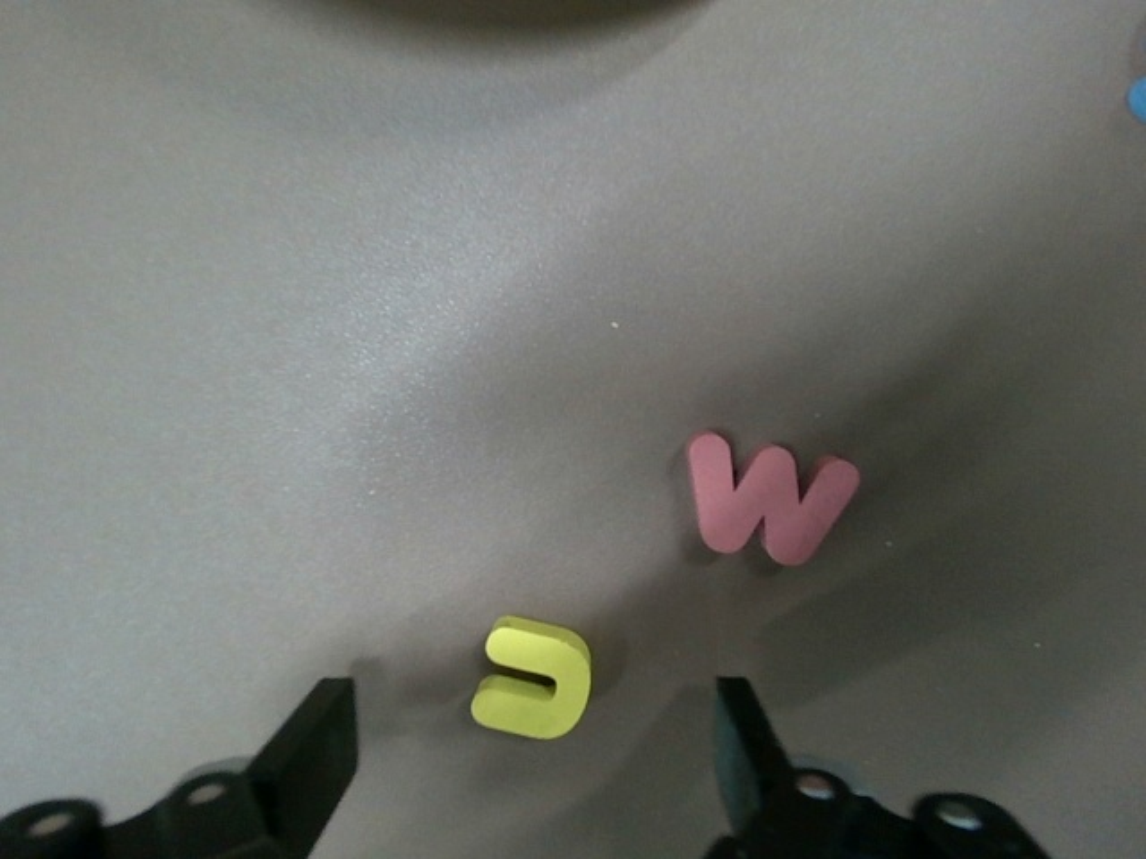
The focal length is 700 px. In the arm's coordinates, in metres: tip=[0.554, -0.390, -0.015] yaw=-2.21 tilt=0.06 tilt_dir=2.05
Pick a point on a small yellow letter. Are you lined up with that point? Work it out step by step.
Small yellow letter: pixel (511, 705)
Going straight down, the gripper lands at: (535, 699)
Offset right in the picture: about -0.004 m
Offset up in the picture: about 0.006 m
Picture right, in the arm's axes = (cos(yaw), sin(yaw)) = (cos(-2.21), sin(-2.21)) = (-0.597, -0.803)
Picture up, in the arm's axes = (-sin(yaw), cos(yaw)) = (0.803, -0.597)
Move = offset right * picture right + offset up * picture up = -0.004 * (-0.597, -0.803) + 0.006 * (0.803, -0.597) = (0.007, 0.000) m
Goal = tip + move = (0.554, -0.390) + (0.007, 0.000) = (0.561, -0.390) m
Distance to move = sqrt(0.007^2 + 0.000^2) = 0.007 m
Lined up (within 0.02 m)? 0.007 < 0.02, so yes
